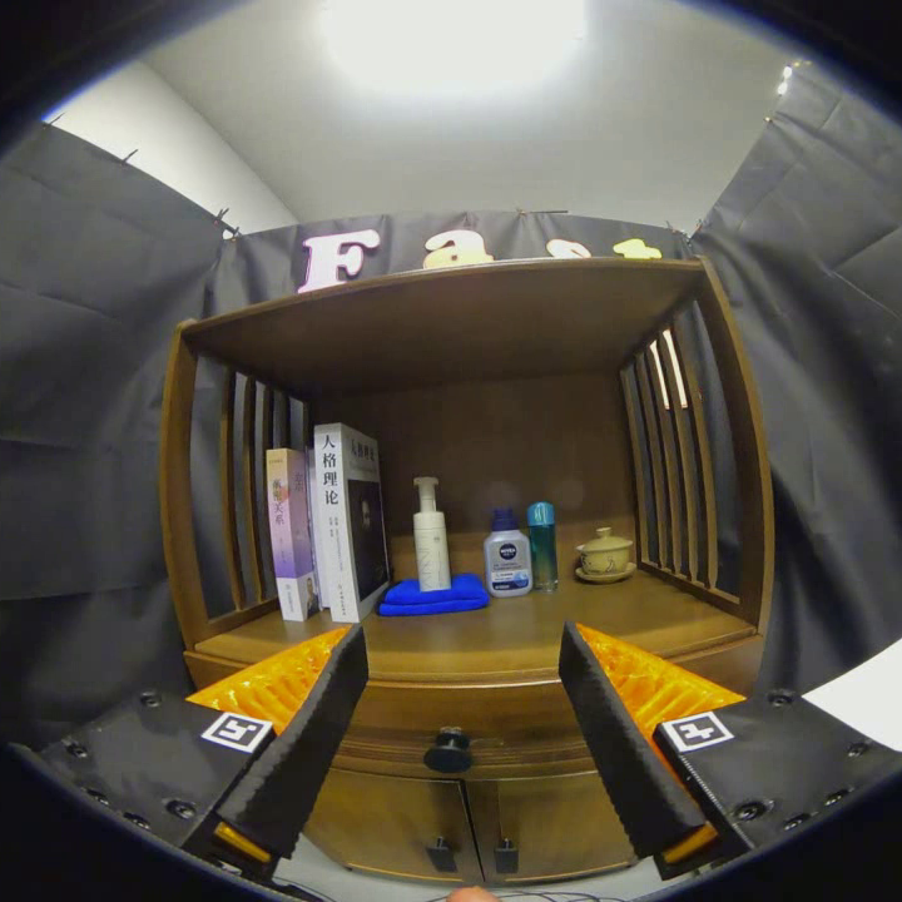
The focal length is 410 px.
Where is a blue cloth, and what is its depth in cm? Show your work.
Location: (409, 603)
Endpoints: (382, 600), (485, 590)
Size in pixels = sqrt((485 - 382)^2 + (600 - 590)^2) = 103 px
Physical size: about 12.8 cm
Depth = focal length * physical size / size in pixels = 410 * 12.8 / 103 = 51.0 cm
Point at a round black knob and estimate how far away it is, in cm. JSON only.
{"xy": [447, 759], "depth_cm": 25.9}
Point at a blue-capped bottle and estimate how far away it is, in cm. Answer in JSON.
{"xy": [543, 521], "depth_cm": 54.1}
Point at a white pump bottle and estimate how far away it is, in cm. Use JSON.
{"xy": [426, 521], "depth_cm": 54.7}
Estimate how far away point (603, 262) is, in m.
0.328
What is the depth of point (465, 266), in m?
0.339
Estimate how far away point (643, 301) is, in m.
0.397
